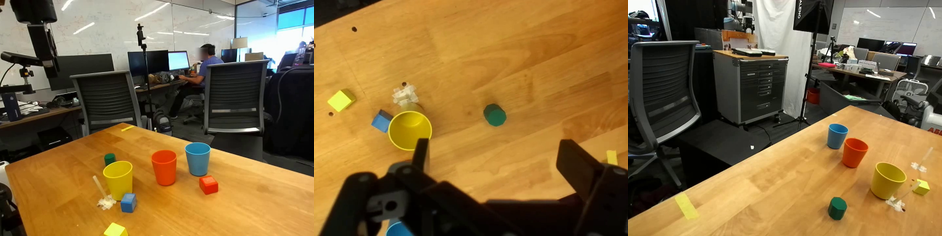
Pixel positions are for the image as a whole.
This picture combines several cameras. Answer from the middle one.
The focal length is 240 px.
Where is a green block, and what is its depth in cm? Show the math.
Pixel: (495, 115)
Endpoints: (486, 106), (502, 124)
Size in pixels = sqrt((502 - 486)^2 + (124 - 106)^2) = 24 px
Actual size: about 5.2 cm
Distance from the camera = focal length * actual size / size in pixels = 240 * 5.2 / 24 = 52.0 cm
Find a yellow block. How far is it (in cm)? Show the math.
Pixel: (341, 100)
Endpoints: (333, 107), (350, 92)
Size in pixels = sqrt((350 - 333)^2 + (107 - 92)^2) = 23 px
Actual size: about 4.3 cm
Distance from the camera = focal length * actual size / size in pixels = 240 * 4.3 / 23 = 44.9 cm
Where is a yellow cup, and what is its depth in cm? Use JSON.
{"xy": [409, 130], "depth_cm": 49.8}
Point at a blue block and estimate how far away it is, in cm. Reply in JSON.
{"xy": [381, 121], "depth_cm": 47.4}
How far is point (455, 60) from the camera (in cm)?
47.5
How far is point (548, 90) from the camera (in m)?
0.523
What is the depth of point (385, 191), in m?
0.110
